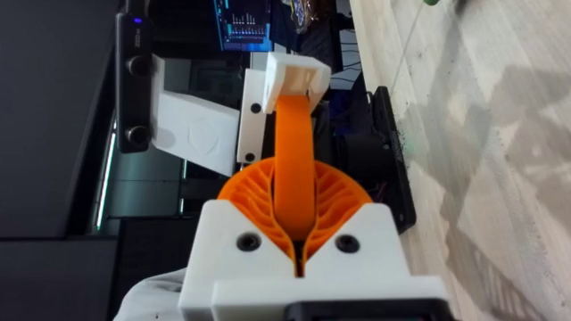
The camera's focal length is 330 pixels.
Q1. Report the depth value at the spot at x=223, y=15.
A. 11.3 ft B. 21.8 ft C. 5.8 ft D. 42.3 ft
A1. C.

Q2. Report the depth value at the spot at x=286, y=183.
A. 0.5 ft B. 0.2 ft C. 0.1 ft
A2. A.

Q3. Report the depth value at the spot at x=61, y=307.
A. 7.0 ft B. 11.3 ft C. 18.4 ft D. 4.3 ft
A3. A.

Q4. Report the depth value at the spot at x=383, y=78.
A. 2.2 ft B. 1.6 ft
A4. B.

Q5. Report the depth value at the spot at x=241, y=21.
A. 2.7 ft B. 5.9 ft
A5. B.

